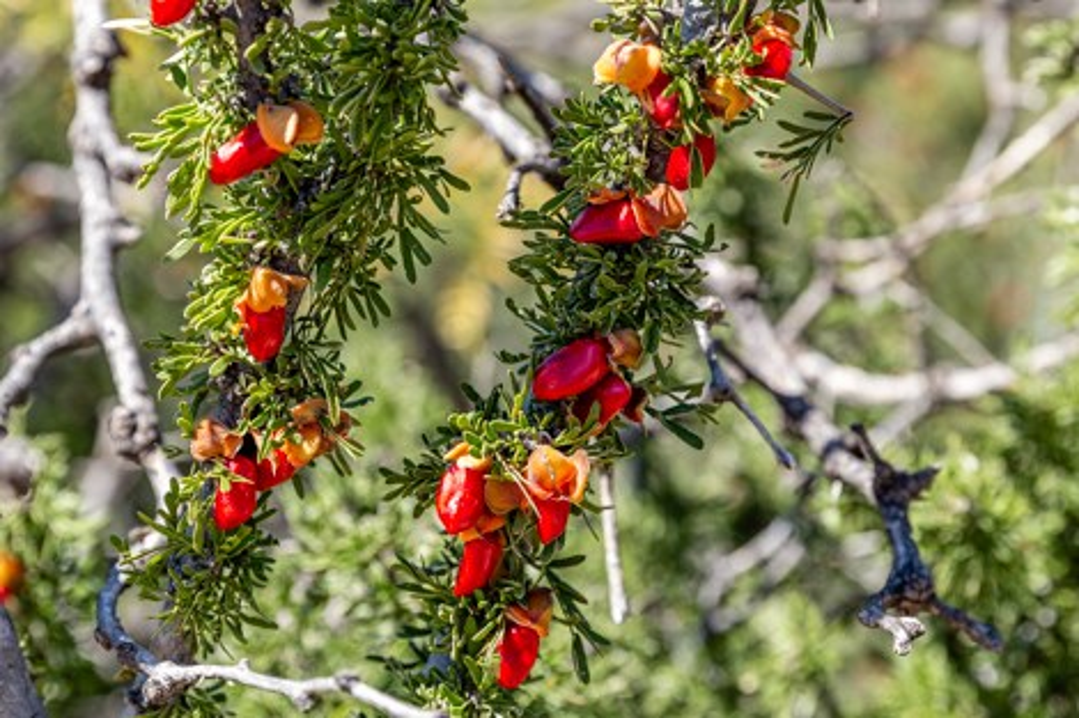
How far does the red fruit at (572, 370) lie from the point of view of this shot in cm? Format: JSON
Answer: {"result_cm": 33}
How far does the branch at (841, 462) lie from the point of view of this shot in cm? Format: JSON
Answer: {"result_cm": 43}
How far does the fruit cluster at (586, 356) lie from the point of view of this shot in cm? Format: JSON
Answer: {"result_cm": 33}
How far does the bare gray twig at (182, 680) lie from the point of view of this shot in cm? Format: JSON
Answer: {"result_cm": 33}
How far does the spot at pixel (641, 182) lie from the point of view of this shot in cm? Format: JSON
Answer: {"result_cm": 33}
How far does the spot at pixel (86, 576) lie from the point of view of this shot in cm? Format: JSON
Answer: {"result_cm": 46}
What distance separates the spot at pixel (719, 37) from the camera in cm? Format: JSON
Answer: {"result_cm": 33}
Distance, the bare gray twig at (182, 680) to the red fruit at (572, 370) in cm? Format: JSON
Answer: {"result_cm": 8}
